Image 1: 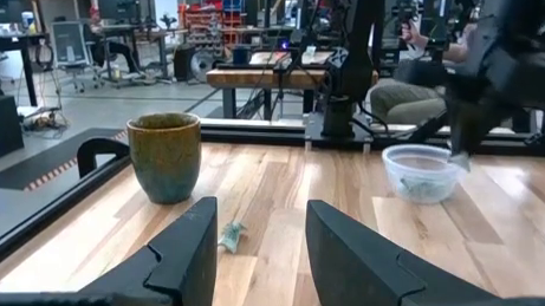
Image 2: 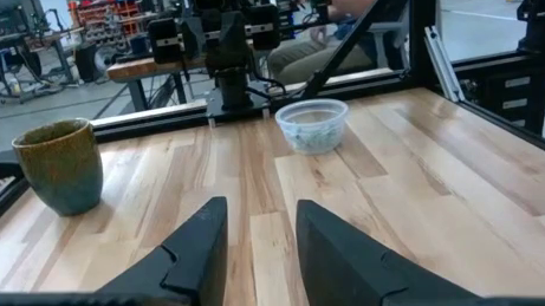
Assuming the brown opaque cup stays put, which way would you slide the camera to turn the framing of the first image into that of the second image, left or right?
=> right
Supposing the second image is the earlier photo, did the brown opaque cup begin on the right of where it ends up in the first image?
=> no
